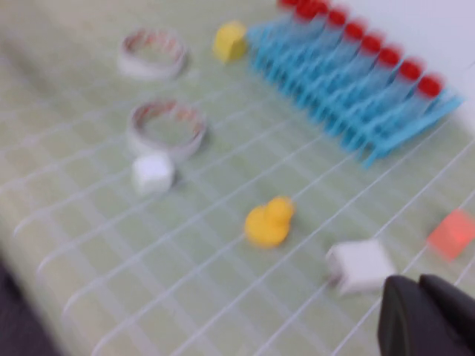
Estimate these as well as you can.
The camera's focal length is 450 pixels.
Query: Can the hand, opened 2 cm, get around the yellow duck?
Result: No
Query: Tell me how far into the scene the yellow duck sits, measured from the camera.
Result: The distance between the camera and the yellow duck comes out to 46.6 cm.
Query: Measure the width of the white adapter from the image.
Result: Width-wise, the white adapter comes in at 6.2 cm.
